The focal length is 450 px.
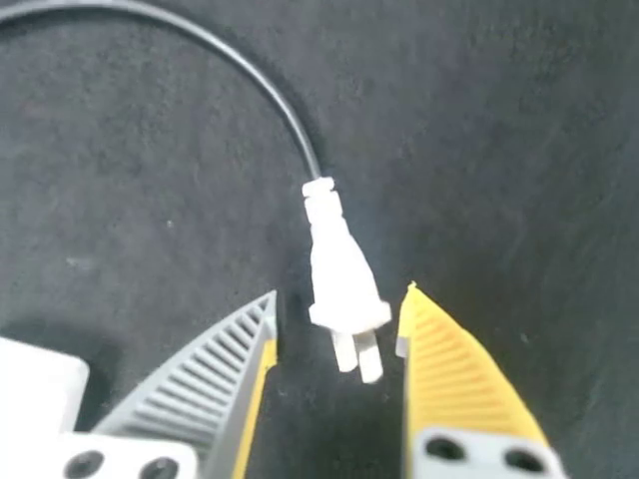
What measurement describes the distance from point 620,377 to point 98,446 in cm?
14.9

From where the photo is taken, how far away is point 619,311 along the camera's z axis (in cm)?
13.6

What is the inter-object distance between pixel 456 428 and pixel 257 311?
59 mm

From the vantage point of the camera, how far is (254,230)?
0.12 meters

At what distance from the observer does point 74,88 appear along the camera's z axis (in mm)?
111

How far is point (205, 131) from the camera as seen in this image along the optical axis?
113 millimetres

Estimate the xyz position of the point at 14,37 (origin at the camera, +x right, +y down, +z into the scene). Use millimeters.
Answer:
(-70, -47, 107)

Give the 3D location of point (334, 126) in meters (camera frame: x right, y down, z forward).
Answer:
(0.007, -0.027, 0.115)

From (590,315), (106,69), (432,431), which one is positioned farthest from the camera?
(590,315)

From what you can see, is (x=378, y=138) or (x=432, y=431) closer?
(x=432, y=431)

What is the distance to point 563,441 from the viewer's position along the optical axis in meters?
0.15

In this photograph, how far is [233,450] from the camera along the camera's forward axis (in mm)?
84

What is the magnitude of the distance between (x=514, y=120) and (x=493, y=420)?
0.08 metres

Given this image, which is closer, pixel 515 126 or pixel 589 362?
pixel 515 126

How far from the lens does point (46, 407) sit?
12.6 centimetres

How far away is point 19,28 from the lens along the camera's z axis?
107 millimetres

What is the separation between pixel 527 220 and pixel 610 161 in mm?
27

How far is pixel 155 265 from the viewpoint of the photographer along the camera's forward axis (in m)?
0.12

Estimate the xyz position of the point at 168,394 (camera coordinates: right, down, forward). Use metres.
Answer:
(-0.028, 0.031, 0.089)

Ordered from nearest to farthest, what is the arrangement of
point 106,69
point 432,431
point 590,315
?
point 432,431, point 106,69, point 590,315

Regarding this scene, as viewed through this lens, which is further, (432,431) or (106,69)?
(106,69)

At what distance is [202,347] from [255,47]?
0.235 ft
